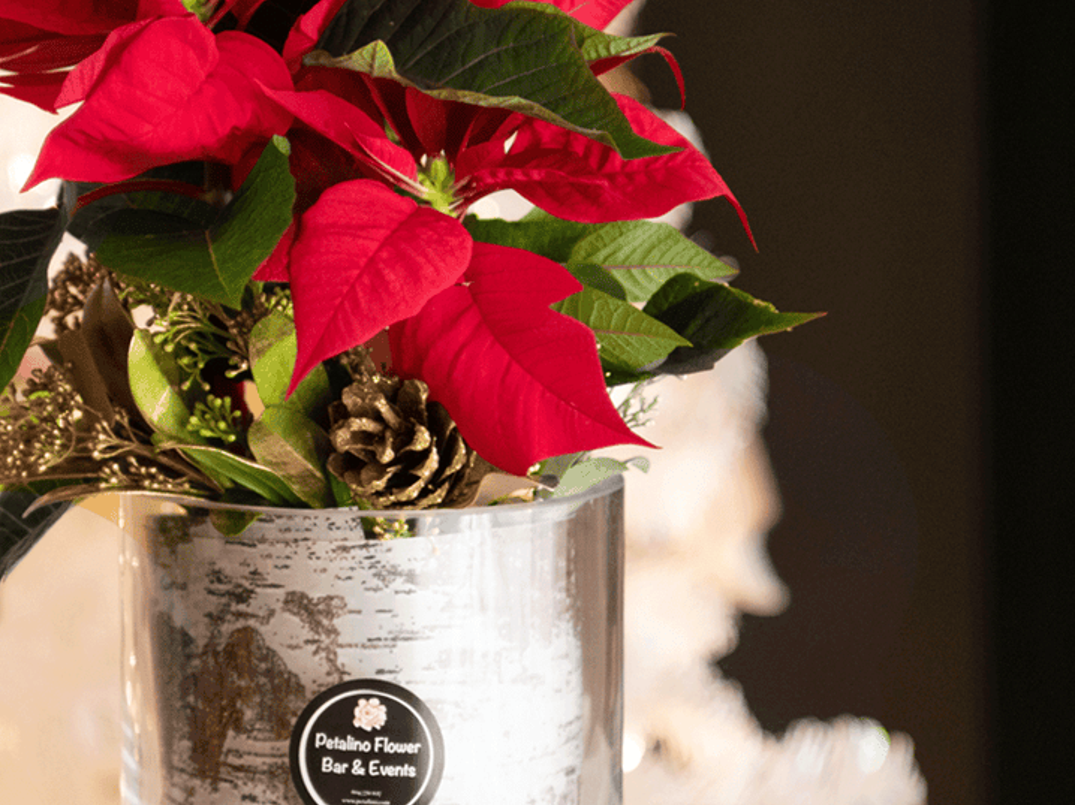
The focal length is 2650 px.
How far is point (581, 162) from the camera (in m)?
0.760
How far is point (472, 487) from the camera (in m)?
0.783
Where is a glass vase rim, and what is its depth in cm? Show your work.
Location: (361, 512)
Edges: (117, 507), (623, 490)
Apparent span = sqrt((623 - 117)^2 + (507 - 490)^2) = 506 px
Actual span: about 15.2 cm
Distance = focal length * actual span / apparent span = 2650 * 15.2 / 506 = 79.6 cm
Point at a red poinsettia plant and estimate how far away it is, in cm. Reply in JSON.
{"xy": [280, 184], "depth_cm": 73.3}
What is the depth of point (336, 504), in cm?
79.1
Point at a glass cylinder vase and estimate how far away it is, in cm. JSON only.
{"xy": [373, 762], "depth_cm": 76.9}
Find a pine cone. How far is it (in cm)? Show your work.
Location: (399, 446)
Edges: (337, 401), (469, 496)
Apparent span = sqrt((469 - 337)^2 + (496 - 401)^2) = 163 px
Actual span: about 4.7 cm
Distance = focal length * actual span / apparent span = 2650 * 4.7 / 163 = 76.4 cm
